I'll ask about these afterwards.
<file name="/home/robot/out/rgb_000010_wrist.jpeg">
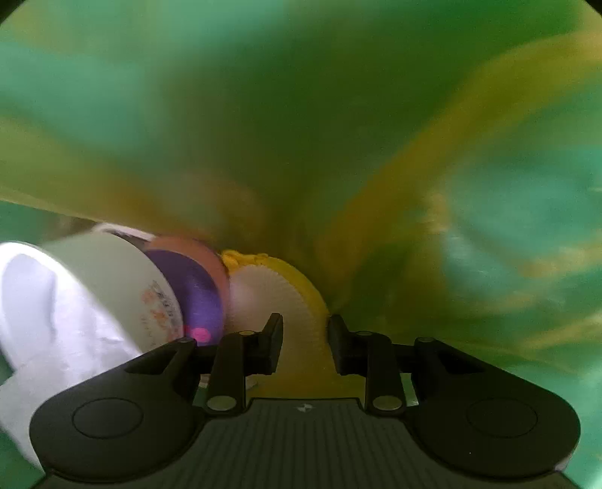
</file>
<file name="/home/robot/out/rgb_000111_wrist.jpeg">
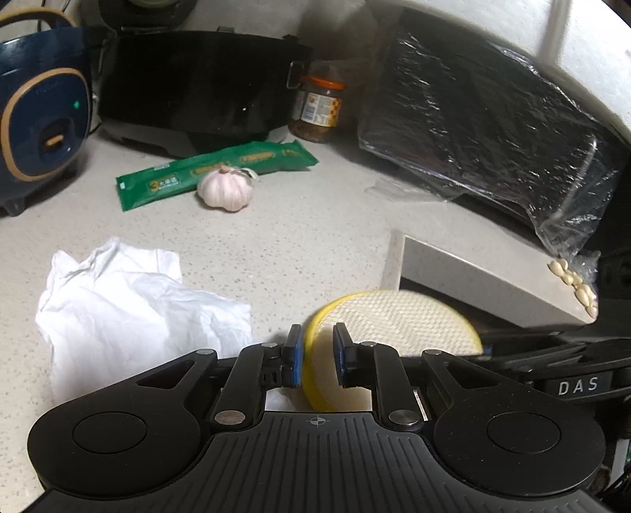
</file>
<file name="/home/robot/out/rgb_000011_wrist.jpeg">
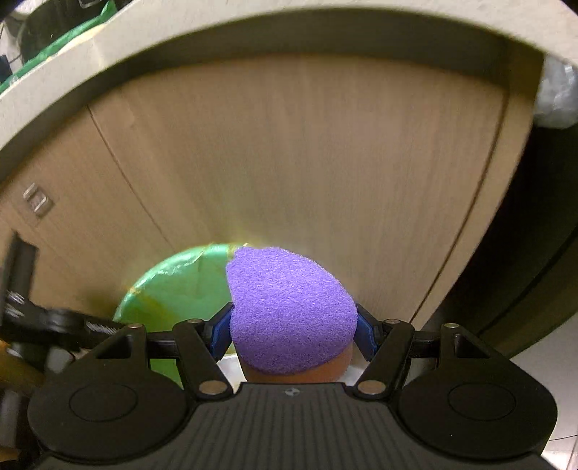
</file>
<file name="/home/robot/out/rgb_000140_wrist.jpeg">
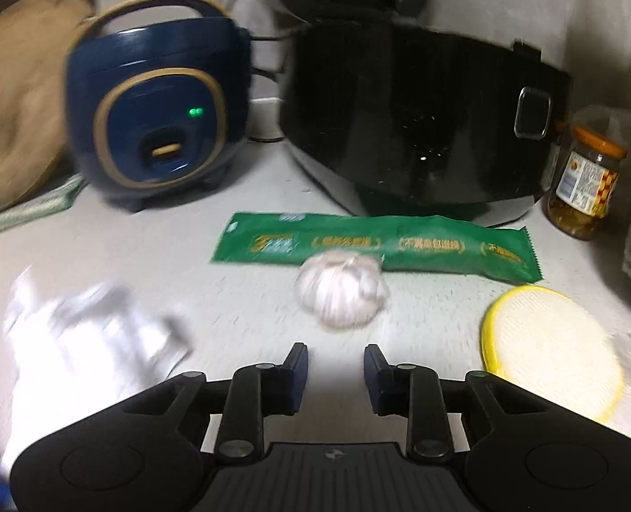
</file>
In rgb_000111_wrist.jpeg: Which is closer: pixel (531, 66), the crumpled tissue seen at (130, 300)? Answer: The closer one is the crumpled tissue seen at (130, 300).
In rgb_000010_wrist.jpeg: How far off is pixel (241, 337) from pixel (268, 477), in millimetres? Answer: It comes to 61 millimetres.
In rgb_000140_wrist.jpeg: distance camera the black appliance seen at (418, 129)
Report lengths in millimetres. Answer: About 211 millimetres from the camera.
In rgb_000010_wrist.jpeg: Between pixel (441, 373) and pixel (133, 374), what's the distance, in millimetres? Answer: Roughly 82 millimetres in a straight line.
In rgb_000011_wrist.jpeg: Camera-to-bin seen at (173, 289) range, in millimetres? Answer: Looks like 419 millimetres.
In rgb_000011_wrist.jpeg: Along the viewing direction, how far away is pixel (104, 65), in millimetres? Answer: It's roughly 204 millimetres from the lens.
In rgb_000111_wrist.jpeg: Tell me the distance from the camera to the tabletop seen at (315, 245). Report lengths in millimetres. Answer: Estimated at 260 millimetres.
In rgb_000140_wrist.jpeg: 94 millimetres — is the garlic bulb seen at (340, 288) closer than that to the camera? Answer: No.
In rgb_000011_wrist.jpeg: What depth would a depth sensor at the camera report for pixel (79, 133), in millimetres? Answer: 240 millimetres or so.
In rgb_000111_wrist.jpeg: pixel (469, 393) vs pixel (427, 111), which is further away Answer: Pixel (427, 111), it's more distant.
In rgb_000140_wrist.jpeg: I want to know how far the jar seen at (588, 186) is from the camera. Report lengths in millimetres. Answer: The camera is 249 millimetres from the jar seen at (588, 186).
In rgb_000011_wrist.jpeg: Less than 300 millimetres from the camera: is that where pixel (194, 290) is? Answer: No.
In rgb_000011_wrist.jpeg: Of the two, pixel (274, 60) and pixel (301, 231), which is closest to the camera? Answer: Going with pixel (274, 60).
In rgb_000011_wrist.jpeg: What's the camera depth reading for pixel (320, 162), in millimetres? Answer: Looks like 221 millimetres.
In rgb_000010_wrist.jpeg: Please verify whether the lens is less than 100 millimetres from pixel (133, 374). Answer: Yes.
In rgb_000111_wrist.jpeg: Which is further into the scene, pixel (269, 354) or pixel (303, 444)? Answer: The farther one is pixel (269, 354).
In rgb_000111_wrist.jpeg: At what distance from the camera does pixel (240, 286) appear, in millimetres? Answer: Around 201 millimetres.
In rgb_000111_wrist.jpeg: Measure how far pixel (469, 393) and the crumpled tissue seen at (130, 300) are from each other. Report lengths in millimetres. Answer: 192 millimetres or so.
